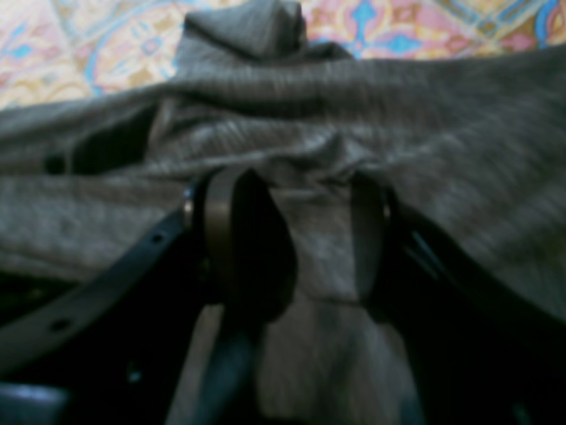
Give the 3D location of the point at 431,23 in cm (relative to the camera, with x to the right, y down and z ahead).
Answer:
(7.8, -9.9, 16.5)

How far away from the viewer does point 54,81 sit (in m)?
0.214

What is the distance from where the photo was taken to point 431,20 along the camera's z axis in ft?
0.547

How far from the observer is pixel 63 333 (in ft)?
0.174

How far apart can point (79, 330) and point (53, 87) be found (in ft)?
0.716

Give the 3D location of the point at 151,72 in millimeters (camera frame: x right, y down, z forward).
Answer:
(-79, -84, 198)

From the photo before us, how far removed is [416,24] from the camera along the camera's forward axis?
0.168 meters

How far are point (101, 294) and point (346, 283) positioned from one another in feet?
0.242

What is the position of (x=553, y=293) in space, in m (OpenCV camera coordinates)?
(0.086, 0.025, 0.098)

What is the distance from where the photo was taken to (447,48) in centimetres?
15.8

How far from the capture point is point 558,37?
14.7 cm

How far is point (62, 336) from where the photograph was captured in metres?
0.052

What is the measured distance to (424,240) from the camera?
3.05 inches

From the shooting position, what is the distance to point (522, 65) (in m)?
0.137
